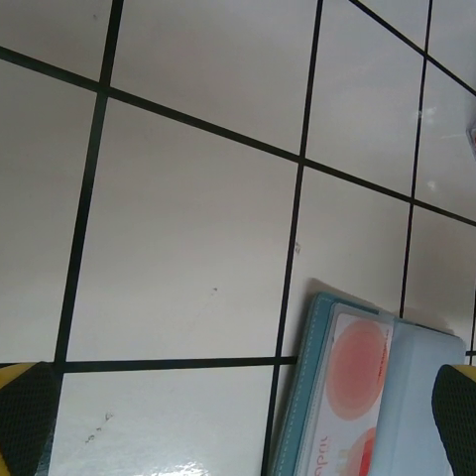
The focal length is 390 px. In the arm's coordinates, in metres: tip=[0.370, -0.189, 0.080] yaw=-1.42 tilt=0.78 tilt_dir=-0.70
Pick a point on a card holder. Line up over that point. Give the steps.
Card holder: pixel (415, 392)
Where the gripper would land: (135, 332)
Error right in the image ≈ 0.171 m
Error up in the image ≈ -0.056 m
Image right, in the arm's axes = (cos(yaw), sin(yaw)) = (cos(-1.42), sin(-1.42)) = (0.150, -0.989)
Image up, in the arm's axes = (-sin(yaw), cos(yaw)) = (0.989, 0.150)
Move = error right × image right + error up × image up = 0.171 × (0.150, -0.989) + (-0.056) × (0.989, 0.150) = (-0.030, -0.178) m
Target = tip + move = (0.370, -0.189) + (-0.030, -0.178) = (0.340, -0.367) m
Distance to move = √((-0.030)² + (-0.178)²) = 0.181 m
Lined up to begin with (within 0.02 m)? 0.181 ≥ 0.02, so no
